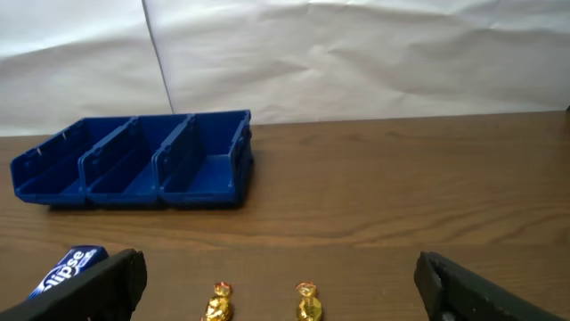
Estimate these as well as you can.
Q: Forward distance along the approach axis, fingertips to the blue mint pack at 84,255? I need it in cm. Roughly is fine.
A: Approximately 14 cm.
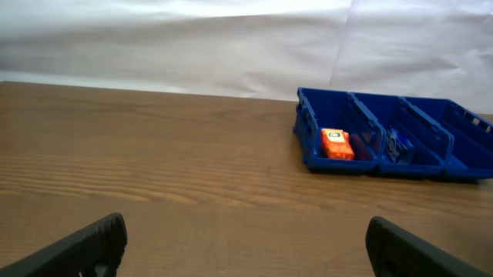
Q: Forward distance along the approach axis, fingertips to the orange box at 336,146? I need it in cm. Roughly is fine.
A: Approximately 27 cm.
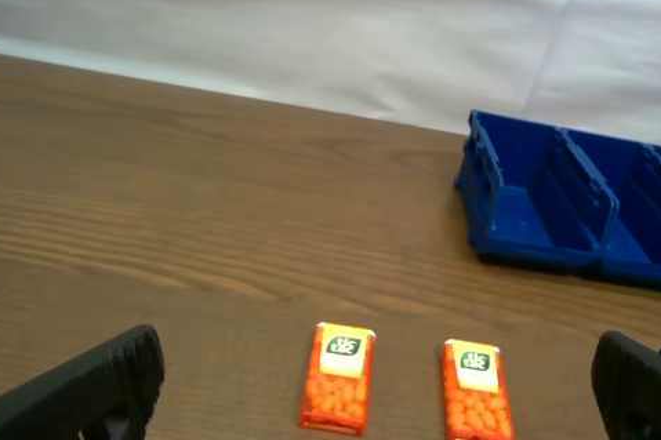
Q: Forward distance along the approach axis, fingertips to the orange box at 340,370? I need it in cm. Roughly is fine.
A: Approximately 12 cm.
